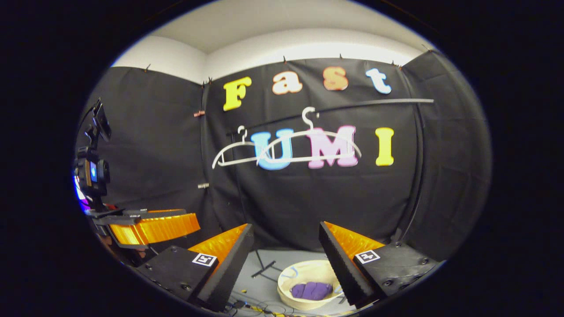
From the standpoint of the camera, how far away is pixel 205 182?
107.2cm

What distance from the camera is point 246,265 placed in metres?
0.930

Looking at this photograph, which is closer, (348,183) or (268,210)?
(348,183)

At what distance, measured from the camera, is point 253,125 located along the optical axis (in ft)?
3.300

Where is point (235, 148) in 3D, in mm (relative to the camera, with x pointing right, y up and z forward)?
(-380, 121, 1064)

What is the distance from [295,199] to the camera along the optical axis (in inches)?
40.18

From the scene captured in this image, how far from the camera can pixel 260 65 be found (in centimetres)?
94.9

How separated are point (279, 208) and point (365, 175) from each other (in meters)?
0.717

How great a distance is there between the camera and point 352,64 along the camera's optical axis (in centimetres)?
79.8

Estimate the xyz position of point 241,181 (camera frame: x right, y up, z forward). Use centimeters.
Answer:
(-33.9, -18.0, 109.5)

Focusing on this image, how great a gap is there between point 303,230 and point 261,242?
0.462m

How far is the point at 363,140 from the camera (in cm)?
86.1

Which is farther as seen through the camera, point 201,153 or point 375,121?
point 201,153

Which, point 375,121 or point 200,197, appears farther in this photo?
point 200,197

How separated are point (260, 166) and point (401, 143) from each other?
1.127 m

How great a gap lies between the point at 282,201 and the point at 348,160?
59.8 centimetres

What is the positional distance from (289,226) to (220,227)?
2.115ft

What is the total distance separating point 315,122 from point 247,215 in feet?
3.384

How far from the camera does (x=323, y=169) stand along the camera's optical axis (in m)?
0.948

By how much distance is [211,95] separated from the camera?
104.8 cm

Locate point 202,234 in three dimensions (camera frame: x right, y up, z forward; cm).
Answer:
(-71.1, -72.4, 94.3)
